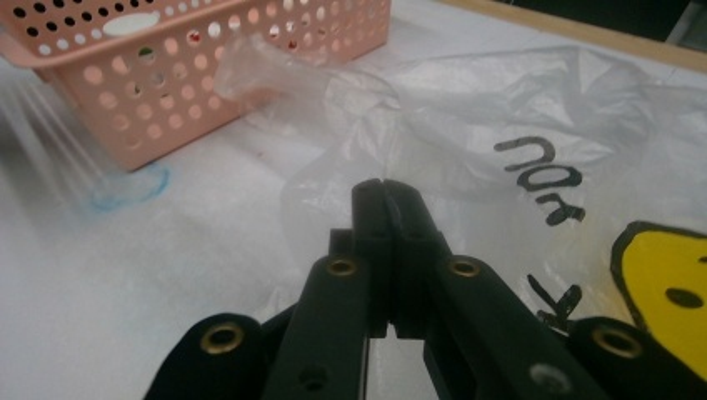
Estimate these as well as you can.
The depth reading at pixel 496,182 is 219 millimetres.
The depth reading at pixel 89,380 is 153 millimetres.
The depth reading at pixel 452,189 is 214 millimetres.
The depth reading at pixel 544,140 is 247 millimetres.
